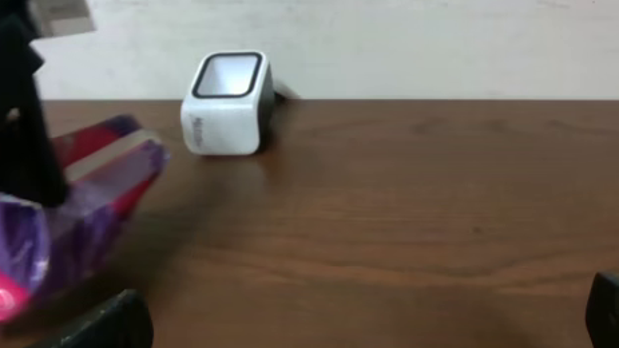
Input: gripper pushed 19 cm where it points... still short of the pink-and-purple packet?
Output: No
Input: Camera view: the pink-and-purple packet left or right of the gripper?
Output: left
